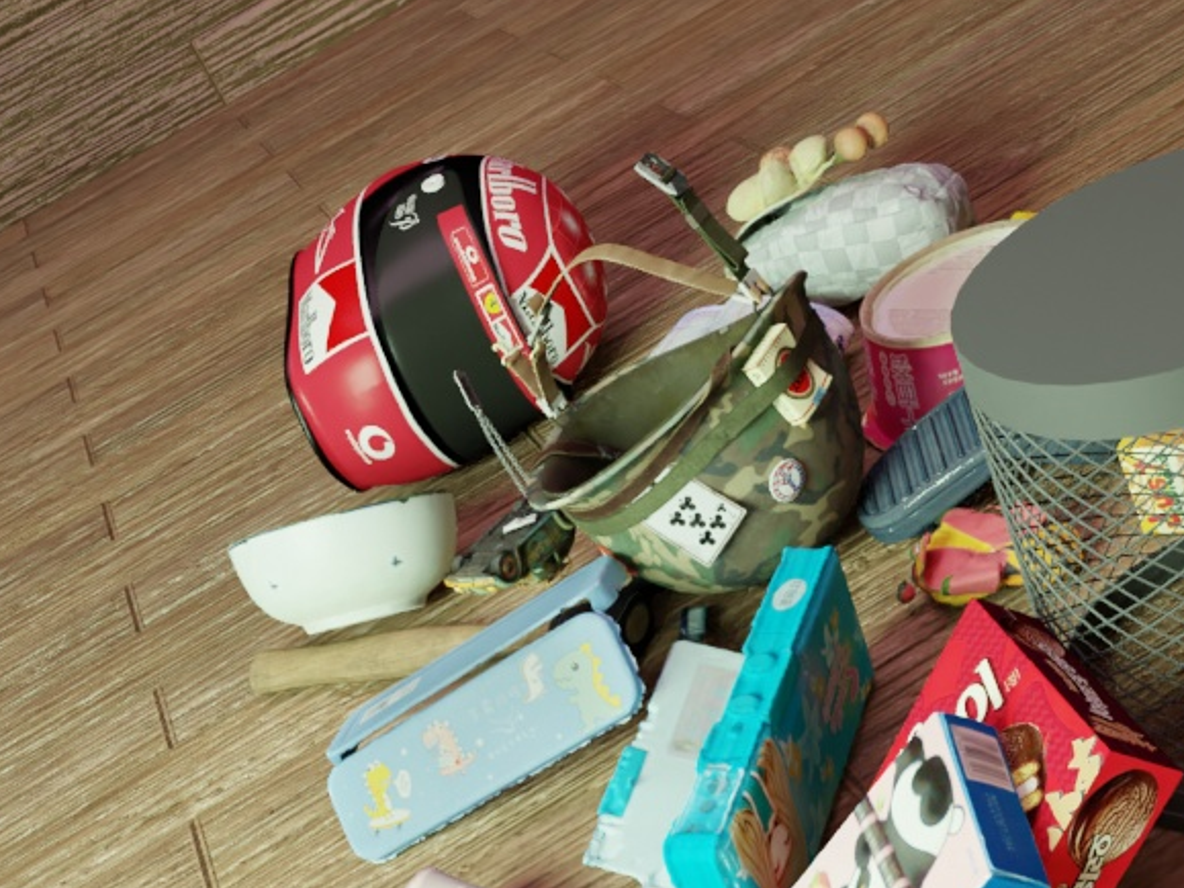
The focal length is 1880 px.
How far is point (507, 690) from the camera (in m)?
1.029
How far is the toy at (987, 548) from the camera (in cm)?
102.3
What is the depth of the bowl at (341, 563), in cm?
125.7
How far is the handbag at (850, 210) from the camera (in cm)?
135.2
